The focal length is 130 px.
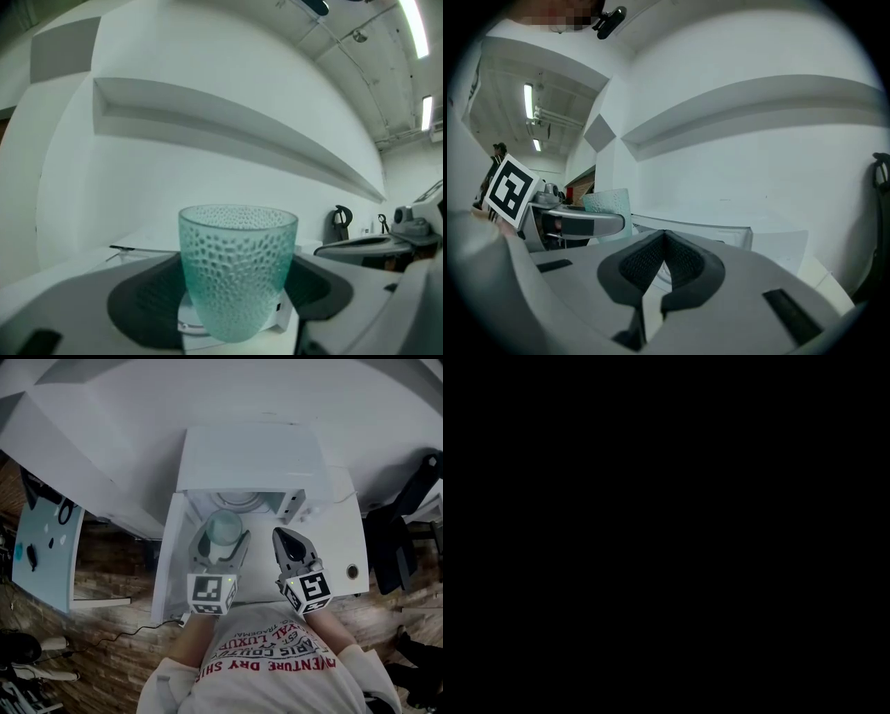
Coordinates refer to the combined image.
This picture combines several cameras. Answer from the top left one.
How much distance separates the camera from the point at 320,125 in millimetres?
656

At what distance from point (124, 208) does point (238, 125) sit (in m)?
0.580

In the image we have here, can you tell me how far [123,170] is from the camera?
0.426 metres

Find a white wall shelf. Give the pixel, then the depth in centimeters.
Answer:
[220,135], 58.4 centimeters

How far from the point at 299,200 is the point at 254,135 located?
45.7 cm

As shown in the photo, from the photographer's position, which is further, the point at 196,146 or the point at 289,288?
the point at 196,146

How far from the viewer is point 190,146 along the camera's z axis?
1.731ft

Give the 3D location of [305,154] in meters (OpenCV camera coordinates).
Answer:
(0.558, -0.164, 0.756)

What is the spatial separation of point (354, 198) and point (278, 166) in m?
1.278

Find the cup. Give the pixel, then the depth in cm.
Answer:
(238, 271), 4.6 cm

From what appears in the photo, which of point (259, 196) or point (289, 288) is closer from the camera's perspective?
point (289, 288)

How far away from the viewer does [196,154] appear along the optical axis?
1.735 ft

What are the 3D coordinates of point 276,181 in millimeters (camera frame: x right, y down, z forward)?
(286, 17, 632)

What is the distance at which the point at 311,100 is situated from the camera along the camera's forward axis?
0.695 m

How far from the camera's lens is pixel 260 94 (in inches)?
20.20

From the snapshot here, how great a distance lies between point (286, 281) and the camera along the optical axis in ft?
0.195

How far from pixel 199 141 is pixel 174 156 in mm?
123

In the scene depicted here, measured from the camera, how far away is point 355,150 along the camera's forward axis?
89.6 cm

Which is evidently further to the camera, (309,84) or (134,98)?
(309,84)
